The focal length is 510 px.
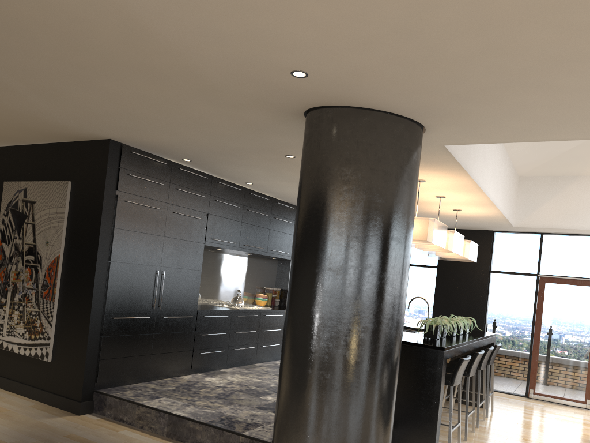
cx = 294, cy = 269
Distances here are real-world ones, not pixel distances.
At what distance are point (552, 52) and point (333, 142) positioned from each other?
1418mm

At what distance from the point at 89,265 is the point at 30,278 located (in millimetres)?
901

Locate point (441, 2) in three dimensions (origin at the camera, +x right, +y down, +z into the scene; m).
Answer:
(0.60, -1.10, 2.09)

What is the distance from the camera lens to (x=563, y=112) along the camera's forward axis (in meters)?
3.14

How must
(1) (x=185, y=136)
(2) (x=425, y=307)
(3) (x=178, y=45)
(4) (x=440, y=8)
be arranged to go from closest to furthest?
(4) (x=440, y=8) < (3) (x=178, y=45) < (1) (x=185, y=136) < (2) (x=425, y=307)

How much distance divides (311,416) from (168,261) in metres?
3.10

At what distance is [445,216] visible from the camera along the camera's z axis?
25.6 feet

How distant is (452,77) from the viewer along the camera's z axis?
279 cm

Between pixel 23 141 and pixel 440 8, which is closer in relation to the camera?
pixel 440 8

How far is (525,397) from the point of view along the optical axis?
838 cm

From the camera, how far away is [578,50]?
2362mm

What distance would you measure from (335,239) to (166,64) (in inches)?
59.2

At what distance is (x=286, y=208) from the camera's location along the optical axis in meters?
8.00

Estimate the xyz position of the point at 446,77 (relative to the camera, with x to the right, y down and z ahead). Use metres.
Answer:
(0.83, -1.06, 2.81)

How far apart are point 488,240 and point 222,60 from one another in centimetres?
703

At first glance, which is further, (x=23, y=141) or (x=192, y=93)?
(x=23, y=141)

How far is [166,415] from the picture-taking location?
4619 mm

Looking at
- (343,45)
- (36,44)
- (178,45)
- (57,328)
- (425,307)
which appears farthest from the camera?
(425,307)

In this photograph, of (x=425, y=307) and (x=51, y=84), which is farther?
(x=425, y=307)

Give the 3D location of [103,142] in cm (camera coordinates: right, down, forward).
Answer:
(-191, -128, 508)

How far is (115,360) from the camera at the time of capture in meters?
5.29

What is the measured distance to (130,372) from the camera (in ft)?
18.0

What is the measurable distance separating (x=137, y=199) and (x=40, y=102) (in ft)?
4.92
